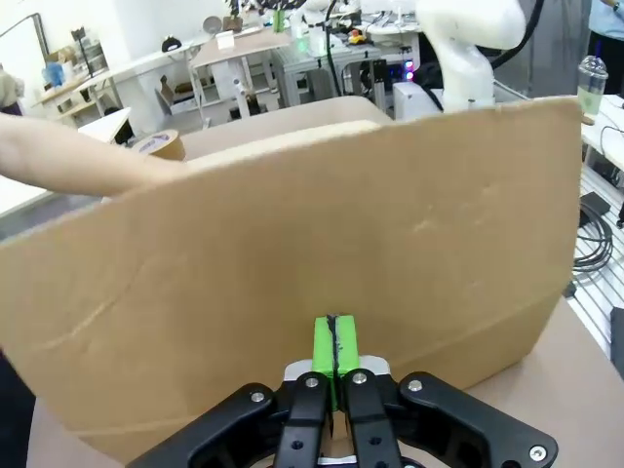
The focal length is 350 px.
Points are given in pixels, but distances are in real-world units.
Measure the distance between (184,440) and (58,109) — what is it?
423.3 cm

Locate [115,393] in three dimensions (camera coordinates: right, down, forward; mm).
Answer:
(-97, 78, 146)

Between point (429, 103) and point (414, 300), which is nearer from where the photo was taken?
point (414, 300)

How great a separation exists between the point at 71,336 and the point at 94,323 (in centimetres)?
1.6

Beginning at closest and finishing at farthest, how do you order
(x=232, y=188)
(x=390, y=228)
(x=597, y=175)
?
(x=232, y=188) → (x=390, y=228) → (x=597, y=175)

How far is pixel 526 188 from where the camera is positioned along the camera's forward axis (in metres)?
0.143

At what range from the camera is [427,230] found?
14.0 centimetres

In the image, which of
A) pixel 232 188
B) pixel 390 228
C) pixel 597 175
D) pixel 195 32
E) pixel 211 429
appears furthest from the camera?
pixel 195 32

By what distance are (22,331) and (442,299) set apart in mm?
201

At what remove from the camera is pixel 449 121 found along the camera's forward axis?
119 millimetres

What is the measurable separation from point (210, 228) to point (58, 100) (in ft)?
13.726

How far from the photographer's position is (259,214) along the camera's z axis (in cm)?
12.1

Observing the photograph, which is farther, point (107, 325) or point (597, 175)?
point (597, 175)

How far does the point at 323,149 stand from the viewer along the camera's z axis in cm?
11.5

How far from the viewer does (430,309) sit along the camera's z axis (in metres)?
0.164

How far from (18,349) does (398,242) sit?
18.5 cm

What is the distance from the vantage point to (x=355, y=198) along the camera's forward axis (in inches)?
4.98

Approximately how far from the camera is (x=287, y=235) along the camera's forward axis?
0.418ft

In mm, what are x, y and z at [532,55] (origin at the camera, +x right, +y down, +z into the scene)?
(2142, -1753, 2571)

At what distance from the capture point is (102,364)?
0.136 meters

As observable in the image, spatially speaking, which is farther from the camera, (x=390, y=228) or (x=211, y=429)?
(x=390, y=228)

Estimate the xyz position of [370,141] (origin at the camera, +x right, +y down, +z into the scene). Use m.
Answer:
(0.021, -0.033, 0.117)

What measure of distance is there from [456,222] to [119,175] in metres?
0.354
